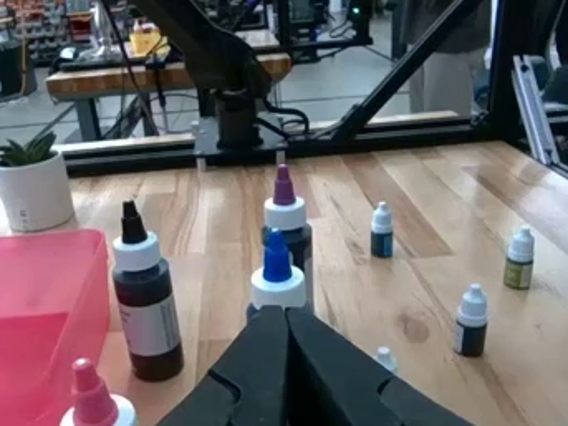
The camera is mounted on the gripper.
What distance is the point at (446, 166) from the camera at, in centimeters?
68.8

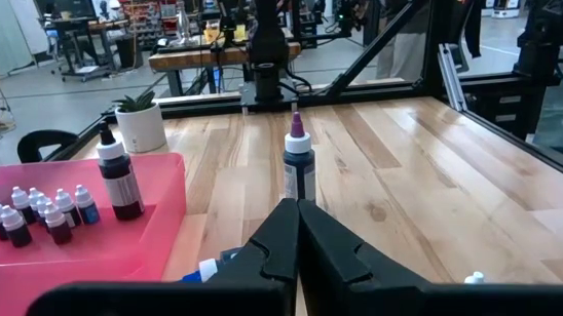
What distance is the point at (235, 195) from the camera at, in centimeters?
44.8

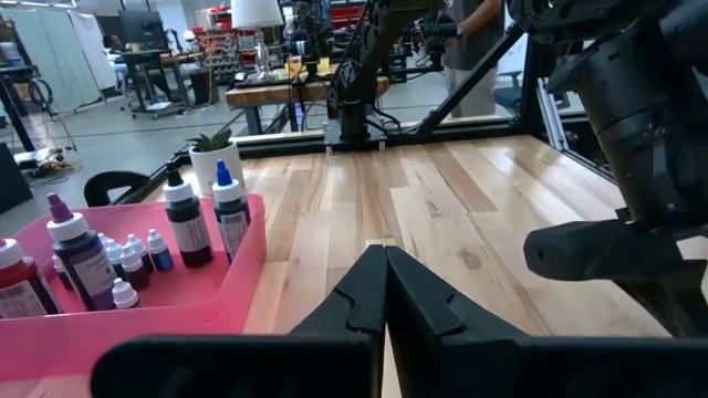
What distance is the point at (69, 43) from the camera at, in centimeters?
375.2

